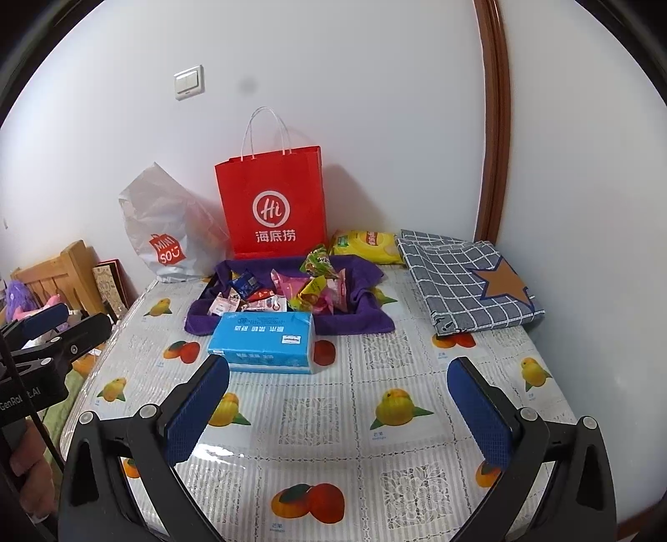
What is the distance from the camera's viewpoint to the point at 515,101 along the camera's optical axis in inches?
15.75

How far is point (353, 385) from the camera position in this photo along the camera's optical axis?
35.0 centimetres

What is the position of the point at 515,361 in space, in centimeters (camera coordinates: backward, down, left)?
(-34.7, 13.1, -30.0)

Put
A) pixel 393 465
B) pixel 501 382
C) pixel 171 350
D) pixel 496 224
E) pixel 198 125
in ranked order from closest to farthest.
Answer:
pixel 393 465, pixel 501 382, pixel 171 350, pixel 198 125, pixel 496 224

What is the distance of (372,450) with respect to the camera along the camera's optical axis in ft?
0.862

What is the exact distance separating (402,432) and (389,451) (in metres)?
0.031

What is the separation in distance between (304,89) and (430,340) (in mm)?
614

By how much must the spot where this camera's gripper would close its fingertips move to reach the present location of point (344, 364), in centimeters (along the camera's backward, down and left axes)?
(-25.3, 8.7, -0.8)

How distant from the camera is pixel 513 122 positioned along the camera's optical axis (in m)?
0.443

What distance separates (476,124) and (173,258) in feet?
2.815

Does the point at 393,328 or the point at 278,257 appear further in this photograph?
the point at 278,257

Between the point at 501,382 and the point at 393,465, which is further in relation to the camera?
the point at 501,382

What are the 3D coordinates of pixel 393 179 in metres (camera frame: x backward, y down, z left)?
(-0.618, -0.270, -0.141)

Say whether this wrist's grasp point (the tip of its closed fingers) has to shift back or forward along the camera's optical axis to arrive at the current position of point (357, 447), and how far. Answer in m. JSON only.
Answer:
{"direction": "forward", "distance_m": 0.138}

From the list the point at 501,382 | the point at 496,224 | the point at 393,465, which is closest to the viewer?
the point at 393,465

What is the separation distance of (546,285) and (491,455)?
0.543 meters

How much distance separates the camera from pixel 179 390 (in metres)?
0.075

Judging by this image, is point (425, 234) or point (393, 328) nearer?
point (393, 328)

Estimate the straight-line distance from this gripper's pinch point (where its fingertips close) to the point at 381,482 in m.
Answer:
0.221

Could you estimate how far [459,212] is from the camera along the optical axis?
664 mm

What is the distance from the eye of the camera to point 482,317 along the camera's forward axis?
0.409 metres

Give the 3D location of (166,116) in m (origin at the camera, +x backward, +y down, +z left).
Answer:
(-0.471, -0.461, 0.473)

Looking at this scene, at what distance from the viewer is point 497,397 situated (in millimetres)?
75

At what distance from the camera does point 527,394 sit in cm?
28.9

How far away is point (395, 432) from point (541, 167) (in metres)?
0.593

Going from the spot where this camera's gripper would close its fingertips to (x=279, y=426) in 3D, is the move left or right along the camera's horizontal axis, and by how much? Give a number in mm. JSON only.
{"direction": "left", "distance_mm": 80}

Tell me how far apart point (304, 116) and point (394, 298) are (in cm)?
47.5
